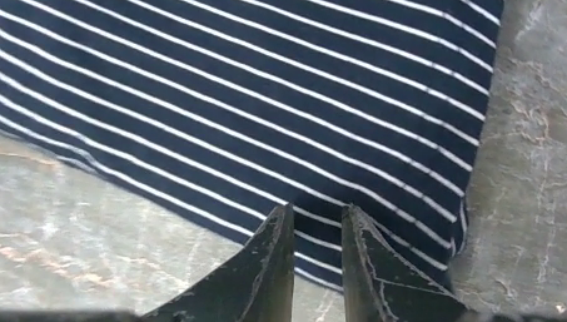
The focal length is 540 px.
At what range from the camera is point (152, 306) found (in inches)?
7.91

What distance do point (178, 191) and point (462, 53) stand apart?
0.337 ft

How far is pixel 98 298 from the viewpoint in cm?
20.6

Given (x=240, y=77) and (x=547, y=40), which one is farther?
(x=240, y=77)

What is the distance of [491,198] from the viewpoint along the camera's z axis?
6.50 inches

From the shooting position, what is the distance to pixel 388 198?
0.549ft

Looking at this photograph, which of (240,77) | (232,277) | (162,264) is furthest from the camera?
(162,264)

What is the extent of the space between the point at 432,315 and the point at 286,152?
0.10m

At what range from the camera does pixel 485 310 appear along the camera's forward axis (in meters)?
0.17

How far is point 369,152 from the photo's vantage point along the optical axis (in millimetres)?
167

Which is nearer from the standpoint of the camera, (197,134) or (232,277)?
(232,277)

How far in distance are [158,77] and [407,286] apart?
4.73 inches

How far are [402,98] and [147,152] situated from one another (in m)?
0.09

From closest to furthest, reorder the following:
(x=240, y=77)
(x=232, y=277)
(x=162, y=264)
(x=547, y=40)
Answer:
(x=232, y=277), (x=547, y=40), (x=240, y=77), (x=162, y=264)

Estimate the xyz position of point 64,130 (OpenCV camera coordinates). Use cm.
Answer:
(-7.6, -1.0, 19.3)

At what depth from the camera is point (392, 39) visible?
0.16m

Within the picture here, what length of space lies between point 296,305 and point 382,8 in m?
0.10

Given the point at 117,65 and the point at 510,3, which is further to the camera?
the point at 117,65

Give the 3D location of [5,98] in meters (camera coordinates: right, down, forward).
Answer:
(-0.097, -0.022, 0.196)

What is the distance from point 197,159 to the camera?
183 millimetres

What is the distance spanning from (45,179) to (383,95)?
0.412 feet

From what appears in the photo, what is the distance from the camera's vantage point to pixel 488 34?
15.3 centimetres

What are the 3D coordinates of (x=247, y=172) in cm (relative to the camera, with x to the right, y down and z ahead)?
(-1.2, 0.4, 18.0)
